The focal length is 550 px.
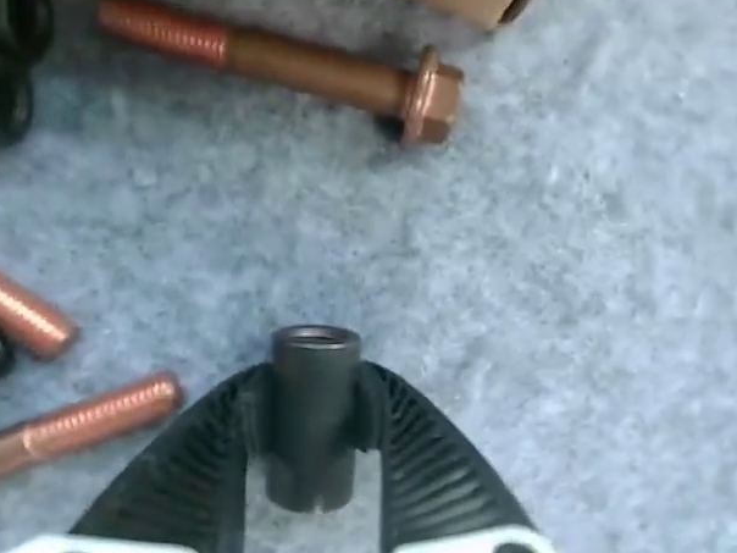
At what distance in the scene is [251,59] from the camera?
0.389 feet

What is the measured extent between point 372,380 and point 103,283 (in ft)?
0.215

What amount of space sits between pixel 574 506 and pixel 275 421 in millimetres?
75

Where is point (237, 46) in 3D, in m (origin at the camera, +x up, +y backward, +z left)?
(0.049, -0.118, 0.028)

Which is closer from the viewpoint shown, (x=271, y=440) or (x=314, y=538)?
(x=271, y=440)

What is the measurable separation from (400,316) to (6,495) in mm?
101

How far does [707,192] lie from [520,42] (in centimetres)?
5.5

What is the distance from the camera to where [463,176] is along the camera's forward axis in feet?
0.415

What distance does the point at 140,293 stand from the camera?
126 millimetres

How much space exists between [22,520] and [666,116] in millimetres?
177

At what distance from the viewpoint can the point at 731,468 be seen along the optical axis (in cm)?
13.1

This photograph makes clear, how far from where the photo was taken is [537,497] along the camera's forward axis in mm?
132

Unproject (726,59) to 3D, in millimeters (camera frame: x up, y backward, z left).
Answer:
(50, -125, -82)

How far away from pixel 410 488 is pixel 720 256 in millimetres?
93

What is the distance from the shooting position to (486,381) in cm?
13.0

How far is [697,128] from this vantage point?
0.126m

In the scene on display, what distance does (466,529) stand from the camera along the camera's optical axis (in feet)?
0.270

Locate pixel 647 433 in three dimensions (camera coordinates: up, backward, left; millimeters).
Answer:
(-37, -131, -66)

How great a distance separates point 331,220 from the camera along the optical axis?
12.7 centimetres
